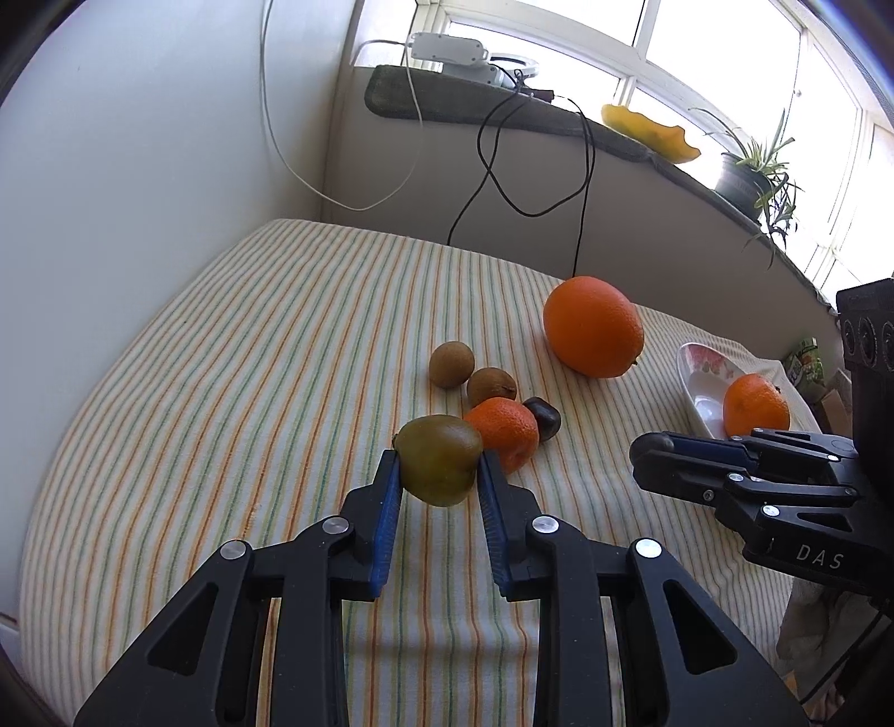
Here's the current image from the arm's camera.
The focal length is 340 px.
**Question:** With two side-by-side cameras at this spot, which would have the smaller pixel offset between views: the green-brown fruit at (451, 364) or the dull olive-green fruit at (439, 448)?
**Answer:** the green-brown fruit

**Question:** Would the dull olive-green fruit at (439, 448) lead if the green-brown fruit at (451, 364) and the dull olive-green fruit at (439, 448) got reeled in toward the camera together?
**Answer:** yes

